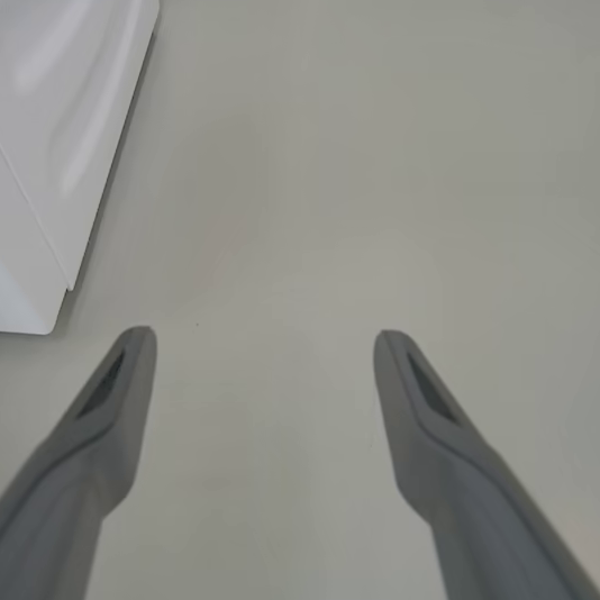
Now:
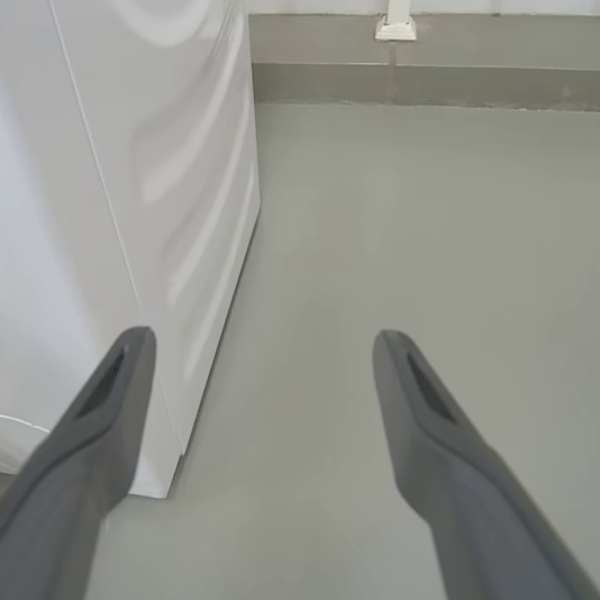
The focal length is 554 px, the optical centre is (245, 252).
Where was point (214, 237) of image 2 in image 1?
[88, 26]
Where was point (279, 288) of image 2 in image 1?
[182, 104]
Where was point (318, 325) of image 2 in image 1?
[227, 142]
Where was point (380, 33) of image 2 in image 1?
out of view
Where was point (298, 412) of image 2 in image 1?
[203, 235]
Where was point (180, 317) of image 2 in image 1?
[43, 117]
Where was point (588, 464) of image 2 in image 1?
[511, 270]
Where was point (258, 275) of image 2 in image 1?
[158, 91]
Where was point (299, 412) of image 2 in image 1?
[204, 235]
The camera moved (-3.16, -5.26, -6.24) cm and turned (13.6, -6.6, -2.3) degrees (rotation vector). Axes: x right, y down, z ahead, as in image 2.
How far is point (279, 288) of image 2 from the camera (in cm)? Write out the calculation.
Same point in image 1: (182, 104)
Lens distortion: small
With the camera's turn undone = (182, 104) rotated by (-13.6, 6.6, 2.3) degrees = (251, 238)
Parallax in y = 238 - 288 = -50 px
Pixels from centre = 238 - 252 = -14 px
Depth = (focal length * move down - pixels from centre * move ahead) / parallax = (554 * (-5.26) - (-14) * (-6.24)) / (-50) = (-2914.04 - 87.36) / (-50) = -3001.4 / (-50) = 60.0 cm
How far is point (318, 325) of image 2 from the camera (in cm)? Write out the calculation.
Same point in image 1: (227, 142)
Lens distortion: small
With the camera's turn undone = (227, 142) rotated by (-13.6, 6.6, 2.3) degrees = (293, 276)
Parallax in y = 276 - 325 = -49 px
Pixels from centre = 276 - 252 = 24 px
Depth = (focal length * move down - pixels from centre * move ahead) / parallax = (554 * (-5.26) - 24 * (-6.24)) / (-49) = (-2914.04 - (-149.76)) / (-49) = -2764.28 / (-49) = 56.4 cm
